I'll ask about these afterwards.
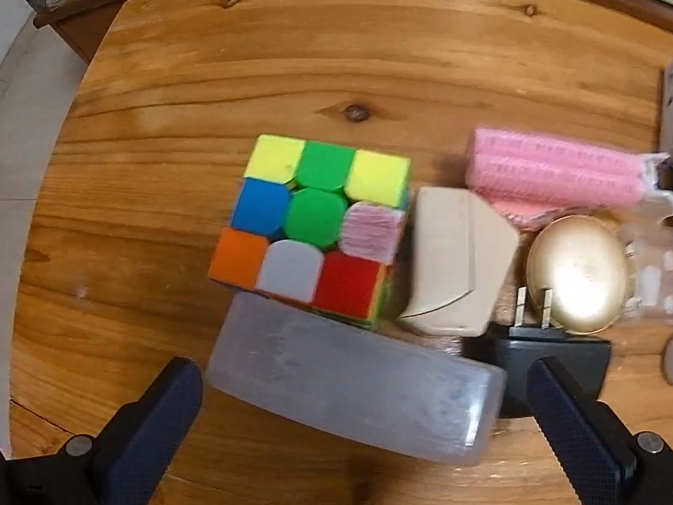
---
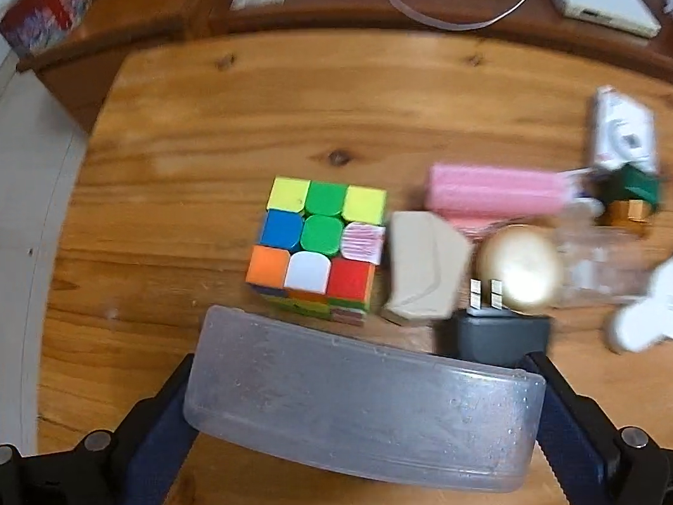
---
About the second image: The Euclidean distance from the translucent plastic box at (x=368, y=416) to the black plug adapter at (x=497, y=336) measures 12.0 cm.
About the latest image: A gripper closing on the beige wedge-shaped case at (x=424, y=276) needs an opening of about 4.2 cm.
